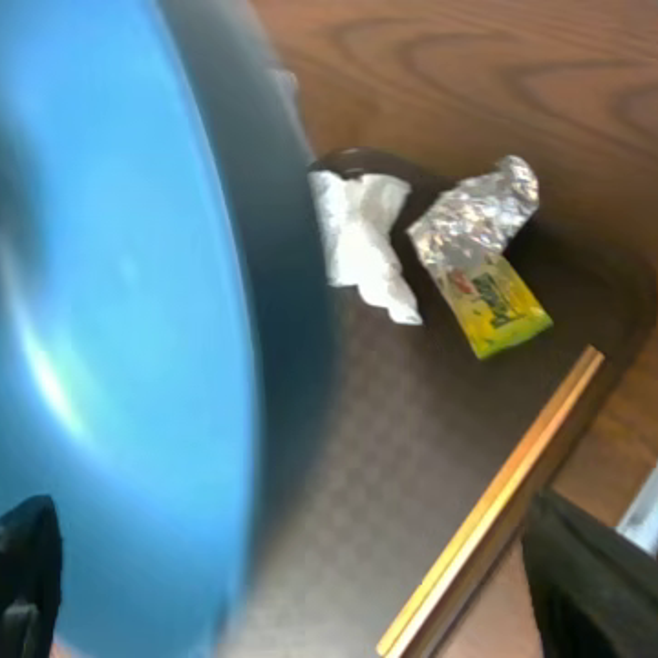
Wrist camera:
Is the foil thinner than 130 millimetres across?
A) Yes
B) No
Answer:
A
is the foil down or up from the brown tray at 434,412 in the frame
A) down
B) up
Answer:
B
